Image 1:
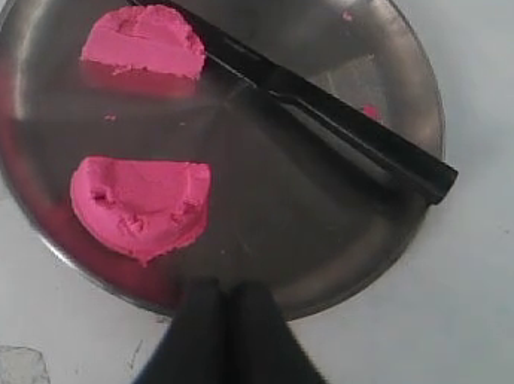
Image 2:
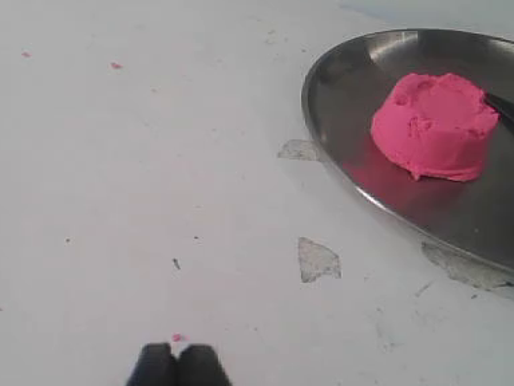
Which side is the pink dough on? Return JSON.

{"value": "right"}

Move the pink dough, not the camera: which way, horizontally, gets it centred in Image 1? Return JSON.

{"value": "right"}

